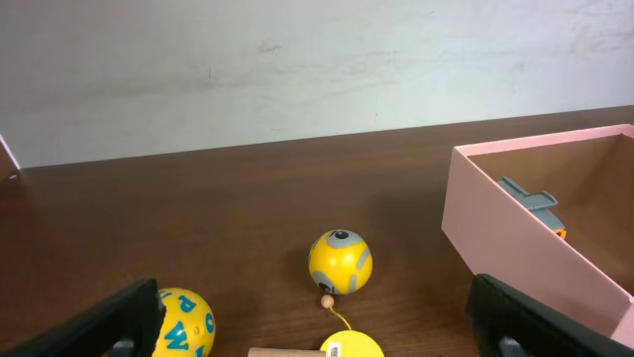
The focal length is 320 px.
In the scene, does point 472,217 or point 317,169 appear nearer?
point 472,217

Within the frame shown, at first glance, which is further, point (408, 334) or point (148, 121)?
point (148, 121)

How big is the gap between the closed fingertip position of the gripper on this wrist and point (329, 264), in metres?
0.177

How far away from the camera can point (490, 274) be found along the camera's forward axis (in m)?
0.277

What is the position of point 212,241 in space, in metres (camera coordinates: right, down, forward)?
(-0.126, 0.074, 0.382)

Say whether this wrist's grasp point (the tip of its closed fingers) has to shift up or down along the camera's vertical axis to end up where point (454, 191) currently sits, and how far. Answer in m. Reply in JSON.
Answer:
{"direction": "up", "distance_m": 0.021}

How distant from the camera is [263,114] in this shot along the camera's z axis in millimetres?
595

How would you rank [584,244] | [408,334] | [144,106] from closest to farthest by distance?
[408,334] < [584,244] < [144,106]

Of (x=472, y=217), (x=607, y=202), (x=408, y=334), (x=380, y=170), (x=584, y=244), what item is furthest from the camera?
(x=380, y=170)

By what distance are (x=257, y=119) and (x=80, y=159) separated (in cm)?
35.4

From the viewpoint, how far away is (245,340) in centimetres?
26.7

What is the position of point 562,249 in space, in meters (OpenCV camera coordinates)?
(0.150, 0.043, 0.195)

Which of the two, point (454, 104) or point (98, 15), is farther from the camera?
point (454, 104)

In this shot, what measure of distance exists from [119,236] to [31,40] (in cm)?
38.0

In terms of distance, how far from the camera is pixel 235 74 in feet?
1.829

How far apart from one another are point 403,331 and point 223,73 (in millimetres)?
485

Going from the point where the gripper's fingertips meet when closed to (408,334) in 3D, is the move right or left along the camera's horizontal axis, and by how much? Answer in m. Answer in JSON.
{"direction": "right", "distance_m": 0.074}

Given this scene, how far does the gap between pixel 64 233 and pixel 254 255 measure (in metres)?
0.276

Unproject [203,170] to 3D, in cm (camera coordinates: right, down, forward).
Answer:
(-19.7, -1.6, 54.9)

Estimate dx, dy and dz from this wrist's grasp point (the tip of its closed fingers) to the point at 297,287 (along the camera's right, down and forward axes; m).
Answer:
(-0.019, 0.071, 0.217)

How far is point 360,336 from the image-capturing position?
0.249 m

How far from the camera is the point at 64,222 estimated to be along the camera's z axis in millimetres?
446

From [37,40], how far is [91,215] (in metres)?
0.311

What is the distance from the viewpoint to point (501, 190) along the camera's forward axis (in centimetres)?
24.5

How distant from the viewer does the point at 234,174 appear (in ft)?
1.721

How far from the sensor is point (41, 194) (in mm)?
525

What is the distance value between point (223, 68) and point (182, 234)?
11.83 inches
